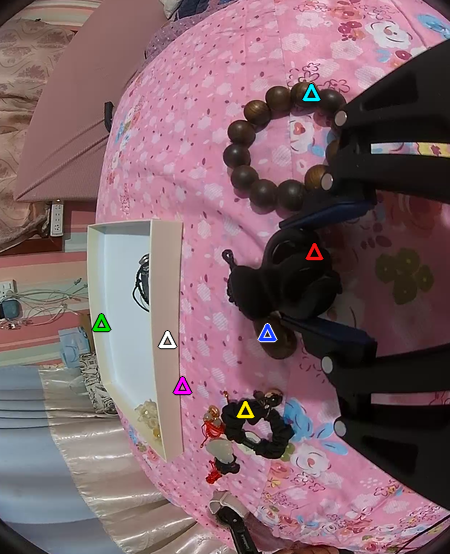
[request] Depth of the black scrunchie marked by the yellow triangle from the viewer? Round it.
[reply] 0.15 m
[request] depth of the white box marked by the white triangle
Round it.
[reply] 0.21 m
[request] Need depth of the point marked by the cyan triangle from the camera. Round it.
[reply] 0.09 m
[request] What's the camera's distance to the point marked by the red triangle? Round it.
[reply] 0.10 m
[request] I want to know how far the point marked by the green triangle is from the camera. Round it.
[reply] 0.37 m
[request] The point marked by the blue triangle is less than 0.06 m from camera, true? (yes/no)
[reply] no
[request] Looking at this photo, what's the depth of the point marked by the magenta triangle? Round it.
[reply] 0.23 m
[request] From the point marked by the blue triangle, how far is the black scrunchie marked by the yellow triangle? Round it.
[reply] 0.07 m
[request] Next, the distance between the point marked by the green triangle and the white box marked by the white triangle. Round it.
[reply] 0.24 m
